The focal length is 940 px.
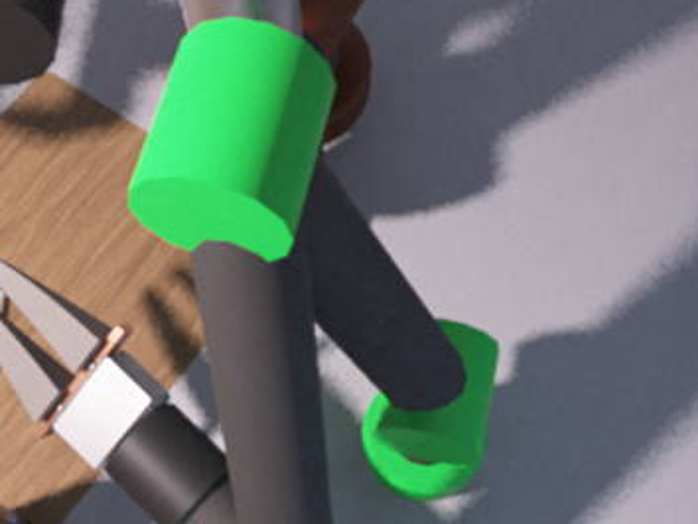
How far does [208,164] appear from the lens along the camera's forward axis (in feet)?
1.076

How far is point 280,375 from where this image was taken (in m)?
0.407

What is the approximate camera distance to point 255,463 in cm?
43.7

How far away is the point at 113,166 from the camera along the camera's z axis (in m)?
0.795

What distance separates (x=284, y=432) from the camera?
426mm
